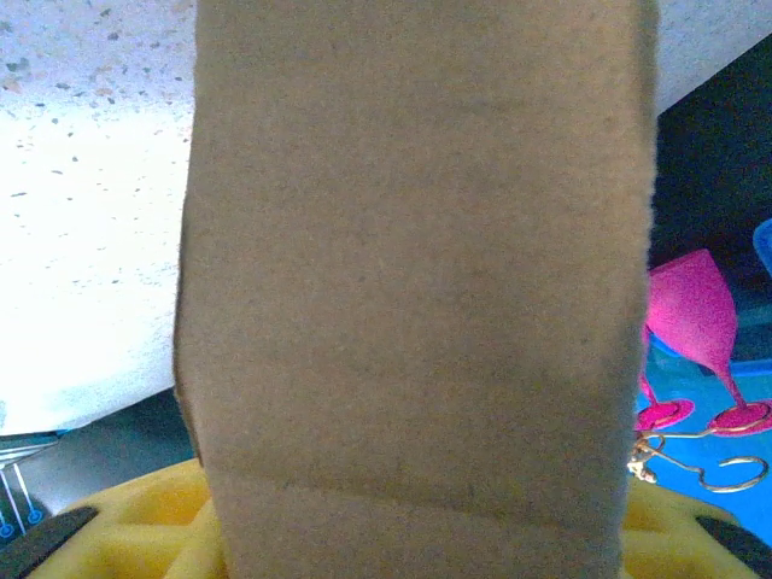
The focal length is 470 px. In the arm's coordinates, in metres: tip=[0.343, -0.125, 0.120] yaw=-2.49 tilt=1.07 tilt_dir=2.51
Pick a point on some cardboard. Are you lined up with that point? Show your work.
Cardboard: at (416, 235)
Where the gripper would land if it went straight down: (164, 1)
Gap right in the picture ~ 0.019 m
Gap up in the picture ~ 0.042 m (as if seen from straight overhead; perspective puts the point's pixel below the landing spot)
Picture right, in the arm's axes = (cos(yaw), sin(yaw)) = (cos(-2.49), sin(-2.49)) = (-0.795, -0.606)
Picture up, in the arm's axes = (-sin(yaw), cos(yaw)) = (0.606, -0.795)
Move = gap right * picture right + gap up * picture up = 0.019 * (-0.795, -0.606) + 0.042 * (0.606, -0.795) = (0.010, -0.045) m
Target = tip + move = (0.343, -0.125) + (0.010, -0.045) = (0.353, -0.170) m
Length of the move = sqrt(0.010**2 + (-0.045)**2) = 0.046 m
Lined up (within 0.02 m)? 0.046 >= 0.02, so no
